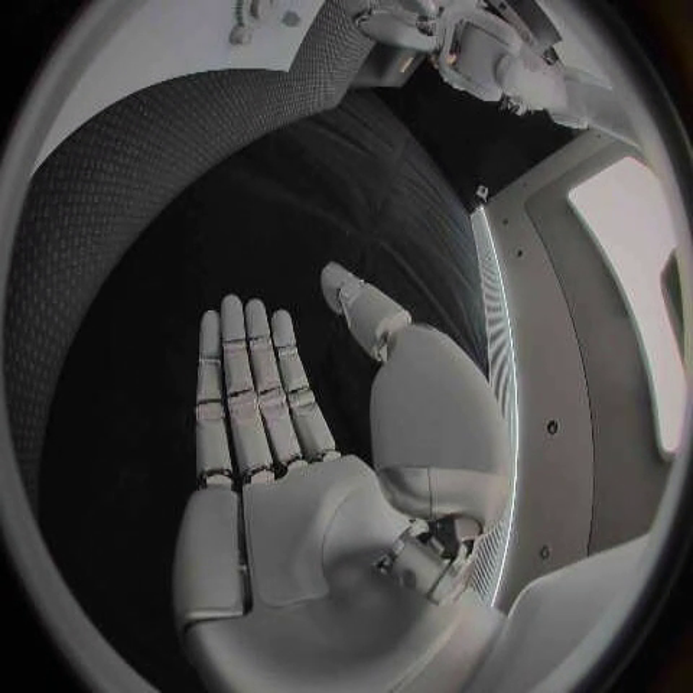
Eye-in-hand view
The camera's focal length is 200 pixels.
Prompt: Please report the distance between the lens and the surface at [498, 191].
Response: 2.01 m

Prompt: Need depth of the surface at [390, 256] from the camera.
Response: 1.02 m

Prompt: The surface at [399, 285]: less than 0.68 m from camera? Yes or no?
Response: No

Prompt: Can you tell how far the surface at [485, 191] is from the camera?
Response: 2.11 m

